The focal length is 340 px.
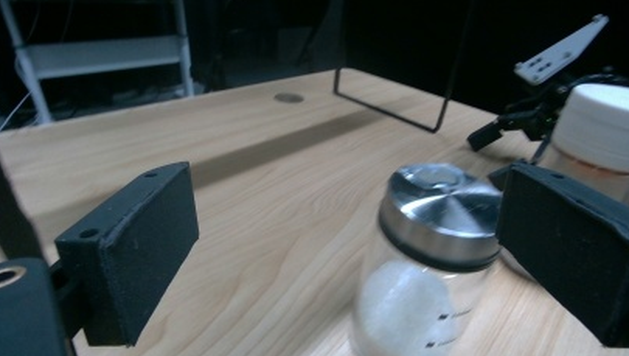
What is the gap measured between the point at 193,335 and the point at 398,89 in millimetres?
670

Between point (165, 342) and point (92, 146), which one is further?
point (92, 146)

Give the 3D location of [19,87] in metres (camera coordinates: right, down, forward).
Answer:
(-1.491, -0.456, 1.708)

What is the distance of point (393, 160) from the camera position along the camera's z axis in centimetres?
45.4

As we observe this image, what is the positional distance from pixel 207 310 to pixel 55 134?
1.254 feet

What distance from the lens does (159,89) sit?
7.228 feet

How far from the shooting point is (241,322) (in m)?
0.233

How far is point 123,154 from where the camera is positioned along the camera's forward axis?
0.418 metres

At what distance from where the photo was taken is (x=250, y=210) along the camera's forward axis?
33.8cm

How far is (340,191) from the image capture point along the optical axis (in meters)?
0.379

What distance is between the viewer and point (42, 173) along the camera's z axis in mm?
370

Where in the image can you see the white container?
(611, 137)

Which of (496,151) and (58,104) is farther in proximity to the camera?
(58,104)

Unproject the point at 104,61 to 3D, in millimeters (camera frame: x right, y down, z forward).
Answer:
(-1127, -627, 1810)

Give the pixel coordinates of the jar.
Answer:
[427,261]

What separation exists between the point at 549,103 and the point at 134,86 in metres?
2.259

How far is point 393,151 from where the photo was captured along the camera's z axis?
47.9 cm

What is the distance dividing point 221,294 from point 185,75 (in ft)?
6.624

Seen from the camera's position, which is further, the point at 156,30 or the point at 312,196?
the point at 156,30
